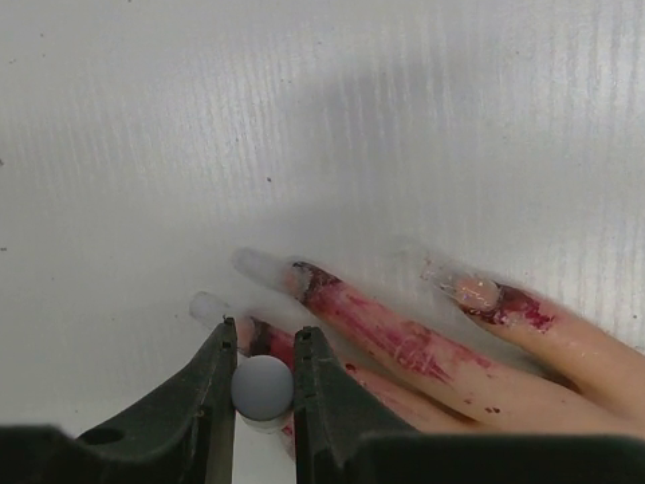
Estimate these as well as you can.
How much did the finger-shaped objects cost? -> I can't tell what they cost from a photo.
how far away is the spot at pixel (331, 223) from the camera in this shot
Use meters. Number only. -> 0.165
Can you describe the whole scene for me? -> A dark gripper at the bottom of the view has a small pale round object between its jaws. Near it, several finger-shaped objects with red stains and long clear nails lie on a light grey surface. The rest of the surface is mostly bare, with a few dark specks.
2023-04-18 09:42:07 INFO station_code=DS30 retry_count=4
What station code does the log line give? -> The log line gives the station code as DS30.
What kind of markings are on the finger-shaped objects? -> Dark red, blood-like smears
